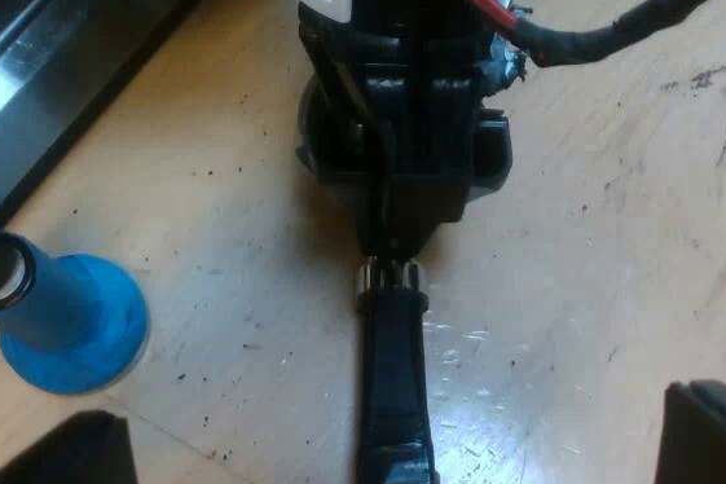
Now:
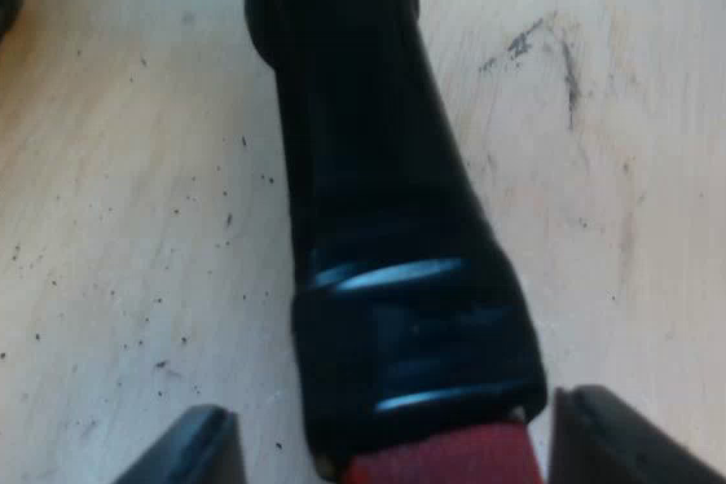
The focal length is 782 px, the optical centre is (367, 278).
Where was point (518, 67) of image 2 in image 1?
[694, 98]
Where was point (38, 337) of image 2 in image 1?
[239, 169]
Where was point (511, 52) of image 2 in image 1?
[694, 83]
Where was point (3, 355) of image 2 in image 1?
[210, 172]
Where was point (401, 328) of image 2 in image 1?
moved
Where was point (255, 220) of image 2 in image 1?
hidden
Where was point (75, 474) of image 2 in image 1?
[235, 280]
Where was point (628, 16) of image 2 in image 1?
out of view
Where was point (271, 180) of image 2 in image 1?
hidden
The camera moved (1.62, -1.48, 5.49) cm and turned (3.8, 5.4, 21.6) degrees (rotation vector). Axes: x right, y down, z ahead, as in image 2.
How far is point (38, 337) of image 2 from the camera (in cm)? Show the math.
Same point in image 1: (239, 169)
Lens distortion: small
With the camera's turn undone = (239, 169) rotated by (-3.8, -5.4, -21.6) degrees = (142, 288)
Disparity in x = 142 - 38 = 104 px
Pixels from centre = 142 - 367 = -225 px
Depth = (focal length * move right - pixels from centre * move ahead) / disparity = (782 * 1.62 - (-225) * 5.49) / 104 = (1266.84 - (-1235.25)) / 104 = 2502.09 / 104 = 24.1 cm
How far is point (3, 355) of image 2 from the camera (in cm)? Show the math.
Same point in image 1: (210, 172)
Lens distortion: small
With the camera's turn undone = (210, 172) rotated by (-3.8, -5.4, -21.6) degrees = (115, 302)
Disparity in x = 115 - 3 = 112 px
Pixels from centre = 115 - 367 = -252 px
Depth = (focal length * move right - pixels from centre * move ahead) / disparity = (782 * 1.62 - (-252) * 5.49) / 112 = (1266.84 - (-1383.48)) / 112 = 2650.32 / 112 = 23.7 cm
